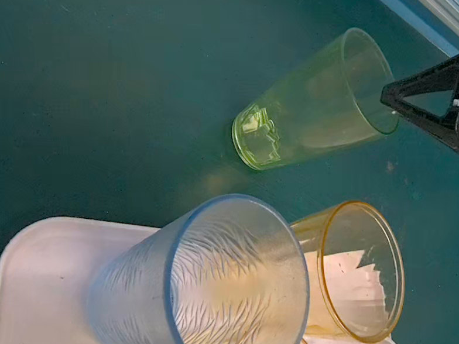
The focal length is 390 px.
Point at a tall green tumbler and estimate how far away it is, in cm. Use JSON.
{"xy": [320, 112], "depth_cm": 30.6}
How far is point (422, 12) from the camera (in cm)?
70.2
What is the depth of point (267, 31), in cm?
45.3
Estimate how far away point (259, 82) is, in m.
0.421
